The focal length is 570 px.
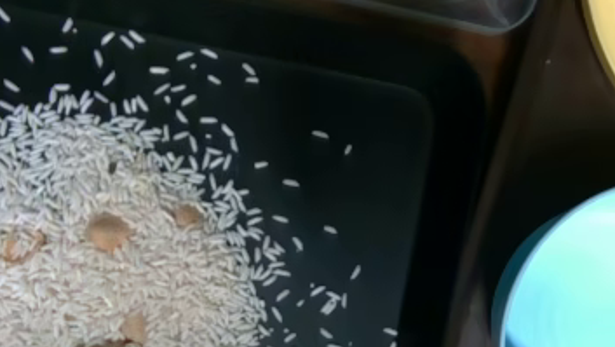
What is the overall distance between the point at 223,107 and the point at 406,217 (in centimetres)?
8.8

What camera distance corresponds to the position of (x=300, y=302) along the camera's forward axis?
9.35 inches

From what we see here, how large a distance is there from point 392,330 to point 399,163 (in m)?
0.072

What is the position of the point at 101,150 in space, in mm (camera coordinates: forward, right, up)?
(237, -81, 9)

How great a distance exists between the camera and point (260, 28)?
0.781 feet

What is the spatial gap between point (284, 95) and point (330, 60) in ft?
0.077

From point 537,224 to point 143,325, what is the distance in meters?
0.172

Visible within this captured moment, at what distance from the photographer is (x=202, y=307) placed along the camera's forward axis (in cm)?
23.5

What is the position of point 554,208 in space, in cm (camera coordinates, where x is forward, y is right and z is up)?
(23.9, 10.9, -1.5)

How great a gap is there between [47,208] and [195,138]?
6.4 centimetres

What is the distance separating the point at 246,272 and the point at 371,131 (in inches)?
3.11

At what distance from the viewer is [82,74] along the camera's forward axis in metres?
0.240

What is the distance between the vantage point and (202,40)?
9.42 inches

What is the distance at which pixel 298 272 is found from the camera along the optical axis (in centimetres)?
23.8

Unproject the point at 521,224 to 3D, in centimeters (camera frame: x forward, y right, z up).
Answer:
(23.9, 9.4, -2.2)

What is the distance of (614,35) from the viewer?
23.8 centimetres

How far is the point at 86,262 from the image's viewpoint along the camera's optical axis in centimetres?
23.4

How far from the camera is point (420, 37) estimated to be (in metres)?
0.239
